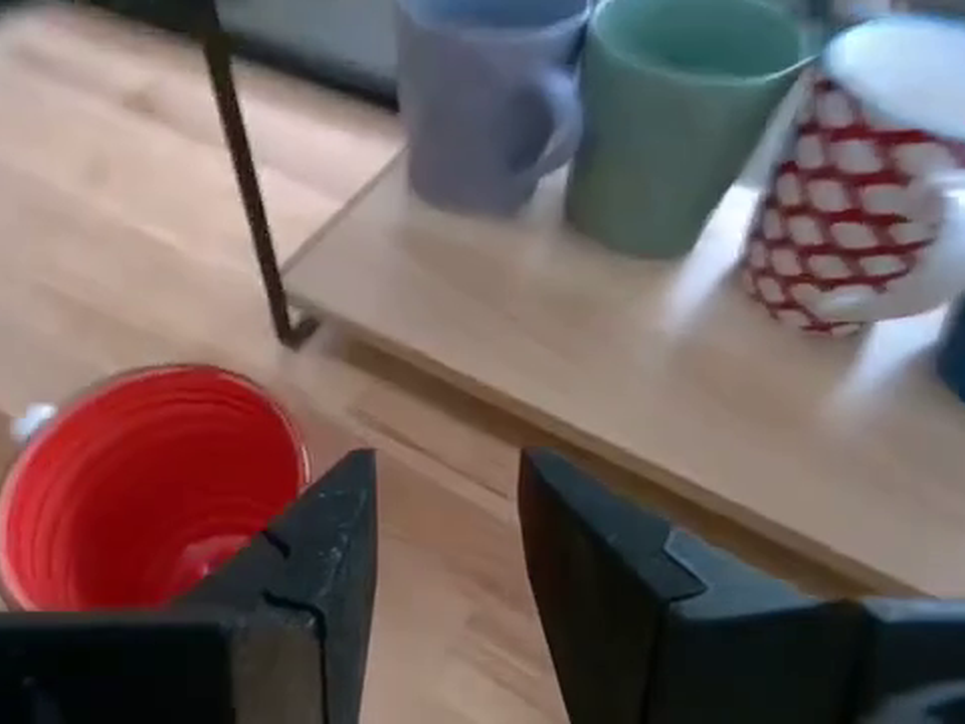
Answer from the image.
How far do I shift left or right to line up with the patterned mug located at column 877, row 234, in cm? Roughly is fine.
In the left-right direction, the patterned mug located at column 877, row 234 is displaced from the claw by 17 cm right.

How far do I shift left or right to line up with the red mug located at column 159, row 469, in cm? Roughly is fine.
In the left-right direction, the red mug located at column 159, row 469 is displaced from the claw by 9 cm left.

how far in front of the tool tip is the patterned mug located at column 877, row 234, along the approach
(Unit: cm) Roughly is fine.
In the gripper's forward direction, the gap from the tips to the patterned mug located at column 877, row 234 measures 15 cm.

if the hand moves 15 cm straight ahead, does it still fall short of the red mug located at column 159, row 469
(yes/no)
no

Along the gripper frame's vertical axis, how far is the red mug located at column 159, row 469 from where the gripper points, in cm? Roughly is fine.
The up/down offset of the red mug located at column 159, row 469 from the tool axis, in the gripper's frame, is 6 cm down.

